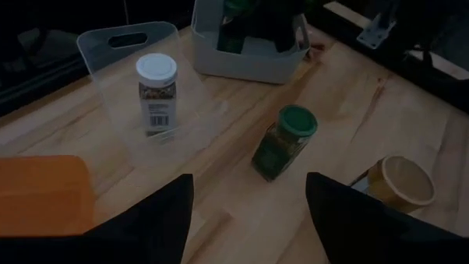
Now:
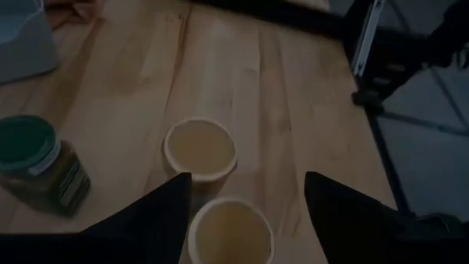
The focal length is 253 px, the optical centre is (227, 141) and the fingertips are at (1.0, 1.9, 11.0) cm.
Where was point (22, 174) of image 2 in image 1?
[291, 137]
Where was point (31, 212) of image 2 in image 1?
[247, 165]
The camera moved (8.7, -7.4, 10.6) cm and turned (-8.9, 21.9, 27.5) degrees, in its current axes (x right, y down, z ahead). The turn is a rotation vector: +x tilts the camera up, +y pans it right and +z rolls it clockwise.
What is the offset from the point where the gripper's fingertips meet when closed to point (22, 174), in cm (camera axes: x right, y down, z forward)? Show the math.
Match in image 1: (291, 137)
Lens distortion: small
With the camera's turn undone = (291, 137) rotated by (8.9, -21.9, -27.5) degrees = (178, 92)
Shift in x = 178 − 22 = 156 px
Pixels from centre = 178 − 227 = -49 px
Depth = (focal length × move right − pixels from centre × move ahead) ÷ shift = (253 × 8.7 − (-49) × 10.6) ÷ 156 = (2201.1 − (-519.4)) ÷ 156 = 2720.5 ÷ 156 = 17.4 cm
Right of the camera ≈ -14.3 cm
Down from the camera ≈ 2.3 cm
From the fingertips = (right, down, depth) − fingertips = (-14.3, 2.3, 17.4) − (1.0, 1.9, 11.0) = (-15.3, 0.4, 6.4) cm
Between the fingers? no
